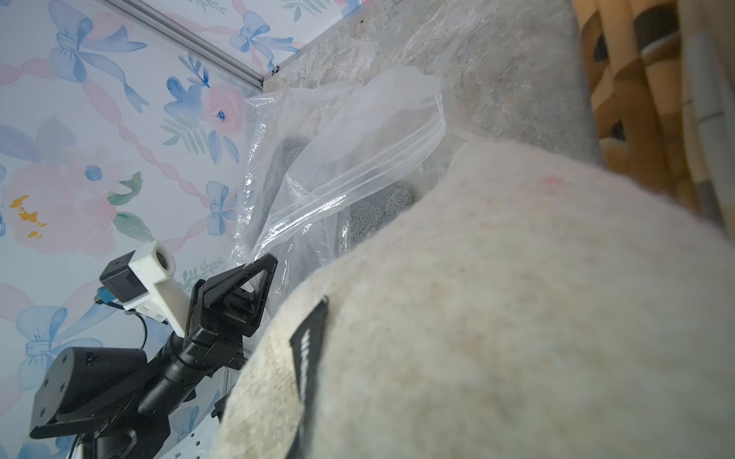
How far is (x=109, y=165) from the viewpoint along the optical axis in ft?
1.829

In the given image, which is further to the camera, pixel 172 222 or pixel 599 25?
pixel 172 222

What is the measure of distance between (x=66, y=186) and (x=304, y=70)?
0.554 meters

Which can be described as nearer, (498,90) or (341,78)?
(498,90)

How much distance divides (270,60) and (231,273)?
677mm

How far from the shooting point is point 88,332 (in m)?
0.528

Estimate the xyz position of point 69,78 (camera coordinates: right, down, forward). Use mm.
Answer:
(-569, -287, 518)

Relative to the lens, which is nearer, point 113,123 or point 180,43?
point 113,123

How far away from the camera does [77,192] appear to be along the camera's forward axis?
518mm

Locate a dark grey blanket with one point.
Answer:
(373, 211)

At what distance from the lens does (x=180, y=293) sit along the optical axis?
26.3cm

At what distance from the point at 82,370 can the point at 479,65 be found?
1.819 feet

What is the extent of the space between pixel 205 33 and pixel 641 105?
854mm

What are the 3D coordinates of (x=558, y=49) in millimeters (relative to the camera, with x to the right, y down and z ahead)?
(250, -202, 309)

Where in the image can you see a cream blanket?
(518,318)

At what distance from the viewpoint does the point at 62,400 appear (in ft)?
0.695

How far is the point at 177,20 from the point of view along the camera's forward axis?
0.632 m

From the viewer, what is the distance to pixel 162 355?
27.8 cm

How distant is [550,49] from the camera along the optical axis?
0.314m
